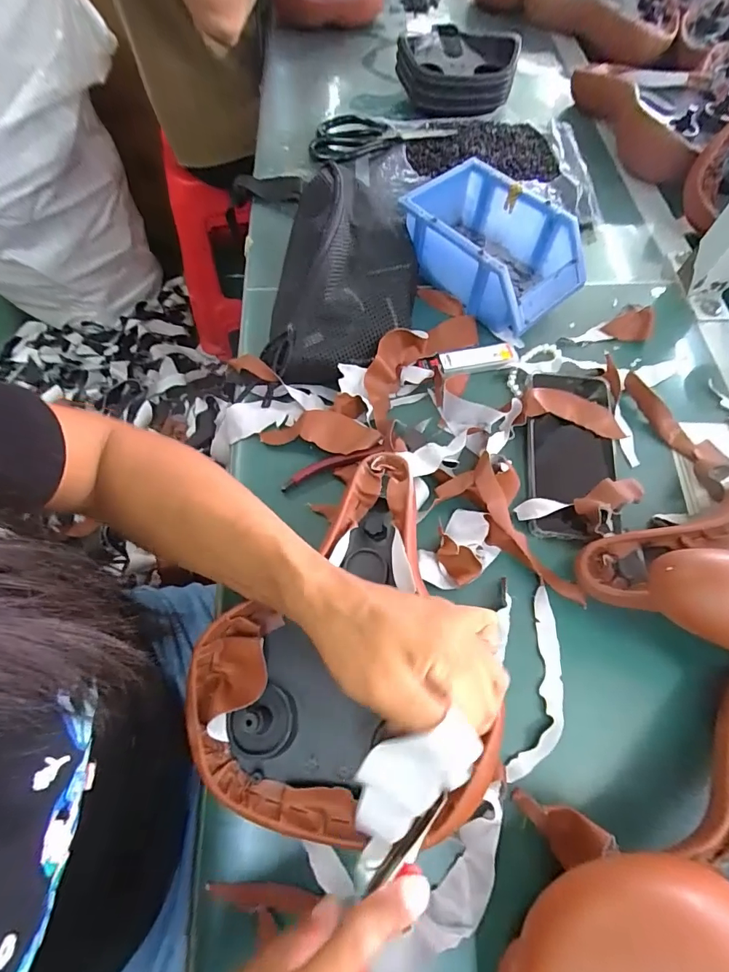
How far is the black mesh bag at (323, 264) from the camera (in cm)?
45.1
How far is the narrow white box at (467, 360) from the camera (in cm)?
44.8
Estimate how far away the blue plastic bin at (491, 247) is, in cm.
47.9
